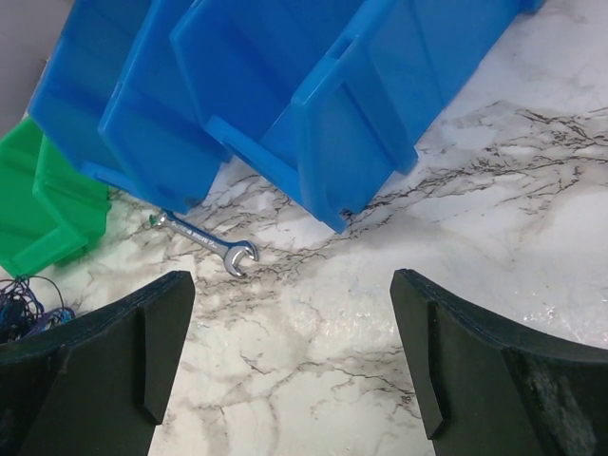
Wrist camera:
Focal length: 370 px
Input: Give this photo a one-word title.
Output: Workbench
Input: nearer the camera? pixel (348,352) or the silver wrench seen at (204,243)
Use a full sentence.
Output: Between pixel (348,352) and the silver wrench seen at (204,243), the one that comes first in depth is pixel (348,352).
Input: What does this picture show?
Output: Two dark gripper fingers reach over a marbled surface where a metal wrench lies beside blue and green plastic bins.
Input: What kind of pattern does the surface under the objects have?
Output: White marble with dark veins
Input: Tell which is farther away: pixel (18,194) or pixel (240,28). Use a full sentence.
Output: Given pixel (18,194) and pixel (240,28), the farther one from the lens is pixel (18,194).
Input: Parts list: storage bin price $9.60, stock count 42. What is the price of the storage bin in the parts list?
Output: $9.60
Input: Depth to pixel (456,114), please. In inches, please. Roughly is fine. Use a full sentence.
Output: The distance between the lens and pixel (456,114) is 10 inches.
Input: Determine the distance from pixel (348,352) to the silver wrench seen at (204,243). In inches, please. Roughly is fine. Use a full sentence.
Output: As the crow flies, pixel (348,352) to the silver wrench seen at (204,243) is 6 inches.
